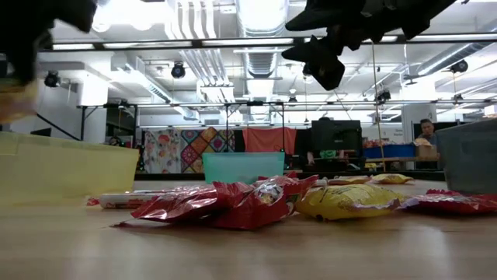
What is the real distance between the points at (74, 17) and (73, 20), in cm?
1.2
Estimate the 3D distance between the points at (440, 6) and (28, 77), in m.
0.567
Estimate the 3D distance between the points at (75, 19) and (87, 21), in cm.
2.4
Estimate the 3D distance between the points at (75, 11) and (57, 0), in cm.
2.1
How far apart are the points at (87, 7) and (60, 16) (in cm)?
4.5
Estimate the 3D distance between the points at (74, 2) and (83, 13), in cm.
1.5
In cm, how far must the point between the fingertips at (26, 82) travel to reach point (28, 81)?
0.5
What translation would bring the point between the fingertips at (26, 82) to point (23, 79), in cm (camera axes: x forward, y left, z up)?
-0.6, -0.1, 0.2
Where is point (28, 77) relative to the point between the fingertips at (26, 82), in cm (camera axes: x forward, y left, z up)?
-0.4, -0.5, 0.5
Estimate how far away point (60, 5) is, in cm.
32.8
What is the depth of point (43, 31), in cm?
31.6
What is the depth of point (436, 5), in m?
0.361
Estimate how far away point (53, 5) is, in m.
0.330
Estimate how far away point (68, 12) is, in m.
0.341
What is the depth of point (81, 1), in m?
0.341
